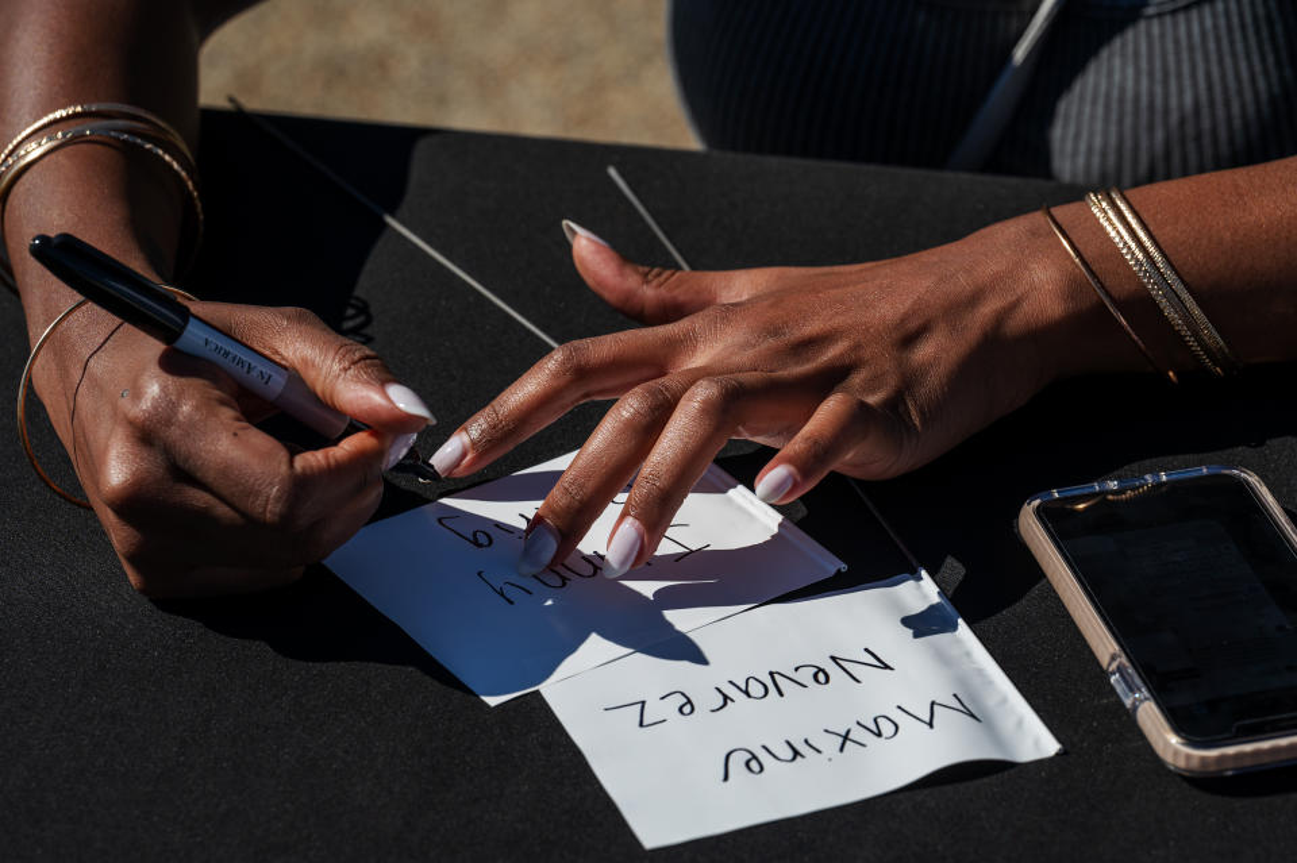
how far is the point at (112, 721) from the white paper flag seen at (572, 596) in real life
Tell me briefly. Close to 0.117 m.
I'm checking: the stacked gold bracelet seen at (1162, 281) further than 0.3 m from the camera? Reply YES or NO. YES
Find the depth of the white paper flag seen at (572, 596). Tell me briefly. Somewhere near 0.422 m.
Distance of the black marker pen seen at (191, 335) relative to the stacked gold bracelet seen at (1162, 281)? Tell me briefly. They're about 0.275 m apart.
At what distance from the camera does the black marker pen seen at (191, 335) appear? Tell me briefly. It's 0.403 m away.
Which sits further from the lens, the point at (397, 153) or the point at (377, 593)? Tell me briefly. The point at (397, 153), it's more distant.
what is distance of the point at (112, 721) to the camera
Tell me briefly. Maybe 0.394 m.
